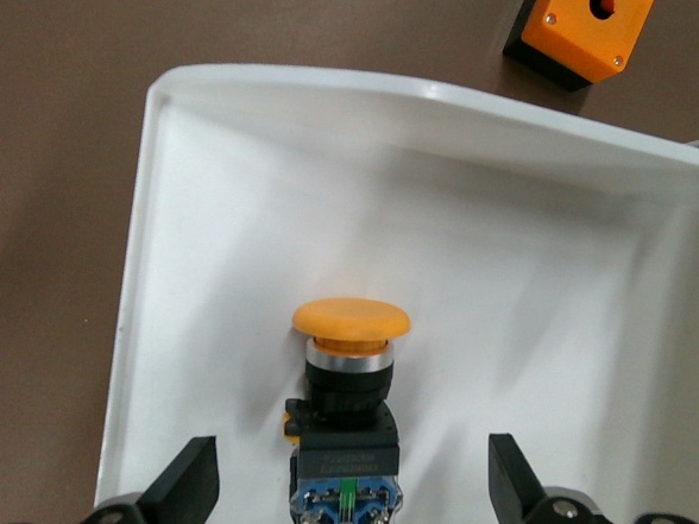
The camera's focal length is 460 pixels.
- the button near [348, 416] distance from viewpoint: 149 millimeters
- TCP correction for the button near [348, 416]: left 0 millimeters; up 16 millimeters
